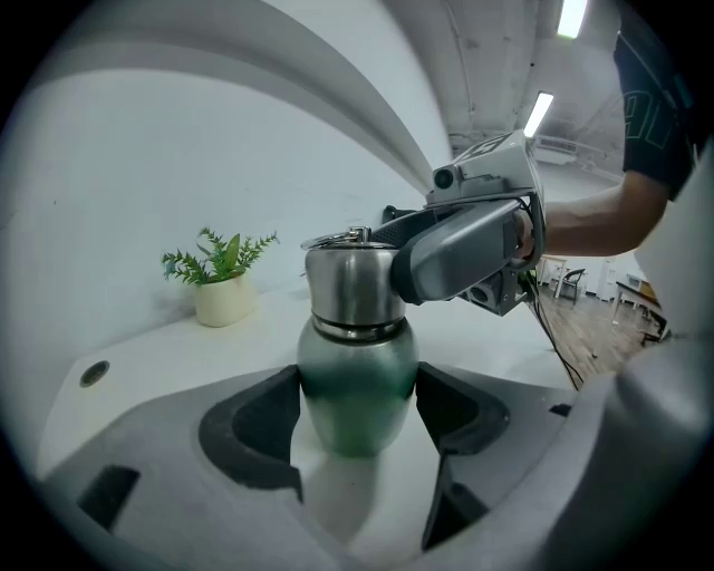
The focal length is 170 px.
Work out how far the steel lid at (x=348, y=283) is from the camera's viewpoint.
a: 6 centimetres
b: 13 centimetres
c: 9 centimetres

a

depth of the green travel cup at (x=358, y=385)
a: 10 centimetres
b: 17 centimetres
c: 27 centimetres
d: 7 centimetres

d

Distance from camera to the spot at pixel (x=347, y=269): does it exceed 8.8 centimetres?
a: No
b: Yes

a

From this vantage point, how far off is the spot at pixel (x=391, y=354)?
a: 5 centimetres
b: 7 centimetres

b

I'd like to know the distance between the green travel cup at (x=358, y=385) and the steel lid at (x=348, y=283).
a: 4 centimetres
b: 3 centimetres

a

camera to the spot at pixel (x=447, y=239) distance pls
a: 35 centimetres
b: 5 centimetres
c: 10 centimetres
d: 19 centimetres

b

